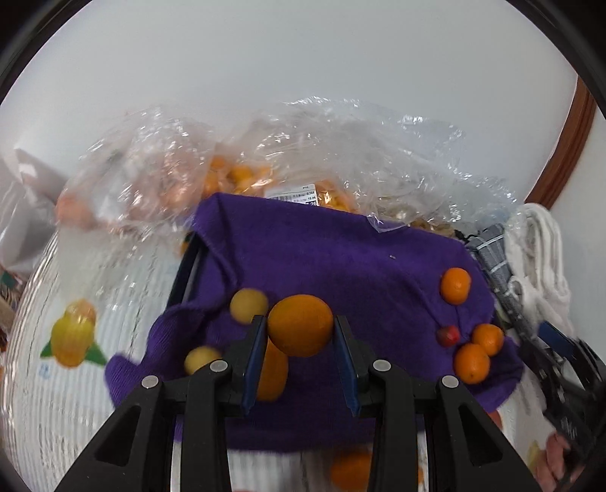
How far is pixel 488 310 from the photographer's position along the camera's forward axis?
20.6cm

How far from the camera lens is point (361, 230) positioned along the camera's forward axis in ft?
0.796

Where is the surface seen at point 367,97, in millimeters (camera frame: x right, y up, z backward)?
(89, 216, -238)

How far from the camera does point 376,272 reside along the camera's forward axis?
237 mm

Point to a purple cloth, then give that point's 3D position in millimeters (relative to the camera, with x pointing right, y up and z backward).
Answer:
(322,260), at (23, 2, -230)

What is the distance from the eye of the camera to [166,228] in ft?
0.605

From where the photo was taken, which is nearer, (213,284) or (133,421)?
(133,421)

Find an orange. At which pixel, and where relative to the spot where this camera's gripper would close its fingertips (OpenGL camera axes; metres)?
(300, 325), offset (0.001, 0.005, 0.022)

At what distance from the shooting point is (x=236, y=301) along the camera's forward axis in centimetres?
15.9

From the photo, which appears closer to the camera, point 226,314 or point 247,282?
point 226,314

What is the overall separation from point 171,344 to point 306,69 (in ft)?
1.003

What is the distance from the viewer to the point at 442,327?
203 mm

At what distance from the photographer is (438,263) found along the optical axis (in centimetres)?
25.5

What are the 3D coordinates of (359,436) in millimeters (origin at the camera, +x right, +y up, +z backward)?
(41, -120, -124)

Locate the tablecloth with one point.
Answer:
(69, 422)

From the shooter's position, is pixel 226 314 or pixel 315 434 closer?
pixel 315 434

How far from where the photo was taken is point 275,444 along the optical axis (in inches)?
4.51

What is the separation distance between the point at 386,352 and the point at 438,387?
12.2 centimetres

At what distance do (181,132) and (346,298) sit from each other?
9.34 inches

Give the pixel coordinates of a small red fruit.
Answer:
(448, 335)

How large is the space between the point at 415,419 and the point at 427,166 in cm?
30.7
